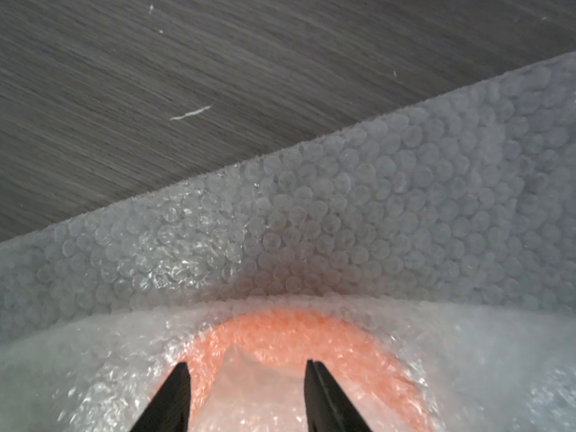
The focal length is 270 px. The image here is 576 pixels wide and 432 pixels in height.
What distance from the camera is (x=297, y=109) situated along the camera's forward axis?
0.476ft

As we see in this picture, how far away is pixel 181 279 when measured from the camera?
141mm

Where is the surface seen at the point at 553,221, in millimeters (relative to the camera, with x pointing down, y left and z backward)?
(3, -128, -145)

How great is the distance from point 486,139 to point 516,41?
5.0 cm

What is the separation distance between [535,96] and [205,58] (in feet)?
0.550

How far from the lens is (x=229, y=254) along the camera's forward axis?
14.3 centimetres

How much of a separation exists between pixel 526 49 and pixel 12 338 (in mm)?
313

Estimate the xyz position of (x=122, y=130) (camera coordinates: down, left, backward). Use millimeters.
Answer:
(-45, 93, -139)

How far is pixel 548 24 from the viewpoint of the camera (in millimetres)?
150

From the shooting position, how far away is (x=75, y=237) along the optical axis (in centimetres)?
13.5

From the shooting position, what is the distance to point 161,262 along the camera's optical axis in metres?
0.140

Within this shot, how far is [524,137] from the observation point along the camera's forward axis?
144mm

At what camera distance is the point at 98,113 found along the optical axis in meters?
0.138

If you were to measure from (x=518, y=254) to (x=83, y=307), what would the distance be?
0.762 ft

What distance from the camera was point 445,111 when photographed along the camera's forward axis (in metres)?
0.142

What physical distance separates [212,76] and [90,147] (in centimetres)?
7.8

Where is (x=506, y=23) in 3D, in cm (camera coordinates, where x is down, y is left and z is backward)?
(-9.0, -10.8, -14.9)

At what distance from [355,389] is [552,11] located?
20.2cm
